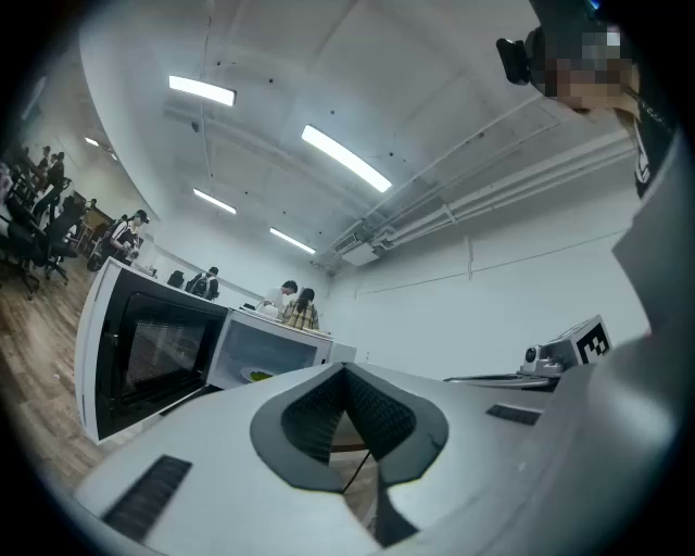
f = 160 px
(1) How far from the camera would you say the open microwave seen at 267,353 is? A rough figure will do.
Solution: about 2 ft
(2) i need the depth for pixel 240,254
A rough figure will do.
Solution: about 13 ft
(3) How far away from the viewer does pixel 459,166 sit? A rough figure will do.
Solution: about 6 ft
(4) what depth is pixel 269,204 at
A rough figure will do.
Solution: about 12 ft
